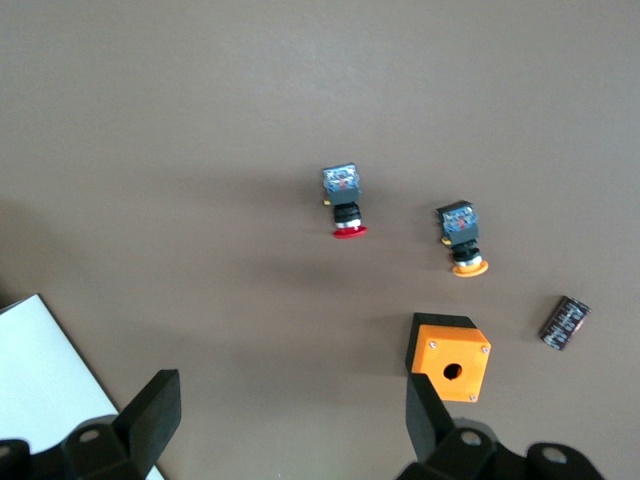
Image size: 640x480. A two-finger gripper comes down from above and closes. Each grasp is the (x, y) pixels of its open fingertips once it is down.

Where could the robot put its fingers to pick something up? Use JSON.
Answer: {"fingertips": [[315, 187], [366, 177]]}

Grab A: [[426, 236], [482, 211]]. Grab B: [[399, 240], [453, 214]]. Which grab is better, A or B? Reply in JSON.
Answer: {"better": "A", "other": "finger_hits_object"}

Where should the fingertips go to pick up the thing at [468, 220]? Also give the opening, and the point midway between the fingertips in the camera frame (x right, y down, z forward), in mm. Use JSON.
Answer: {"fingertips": [[432, 245], [482, 229]], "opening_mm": 59, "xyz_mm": [154, -5, 442]}

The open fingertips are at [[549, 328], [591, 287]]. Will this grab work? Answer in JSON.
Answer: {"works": false, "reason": "finger_hits_object"}

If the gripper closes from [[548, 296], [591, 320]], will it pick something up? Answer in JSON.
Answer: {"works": true}

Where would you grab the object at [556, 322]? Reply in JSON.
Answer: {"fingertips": [[537, 309], [585, 331]]}

